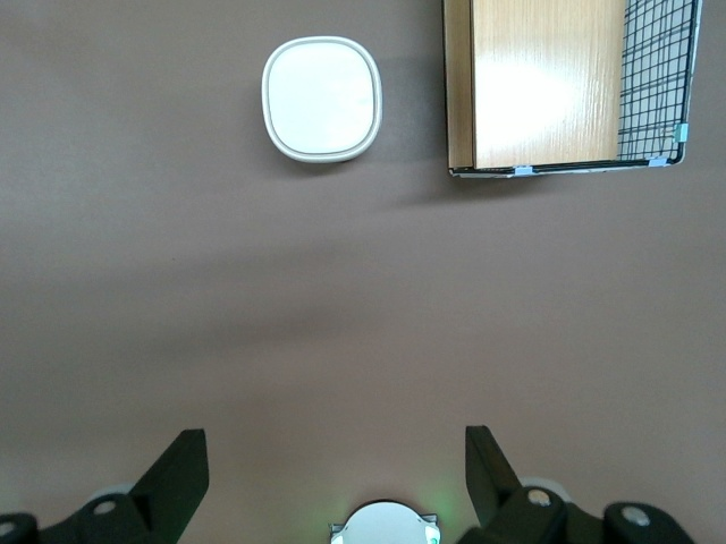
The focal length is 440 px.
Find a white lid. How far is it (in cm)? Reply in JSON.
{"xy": [321, 79], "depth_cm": 47.4}
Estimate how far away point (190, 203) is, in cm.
63.2
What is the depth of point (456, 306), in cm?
67.2
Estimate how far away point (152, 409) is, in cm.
70.1
